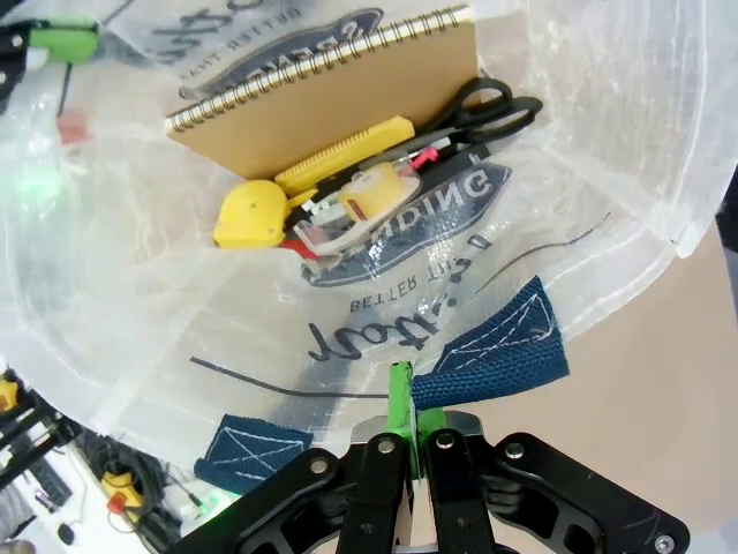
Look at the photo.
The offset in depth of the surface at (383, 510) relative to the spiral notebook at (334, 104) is -190 millimeters.
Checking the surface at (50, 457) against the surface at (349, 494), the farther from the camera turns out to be the surface at (50, 457).
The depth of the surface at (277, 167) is 332 millimeters.
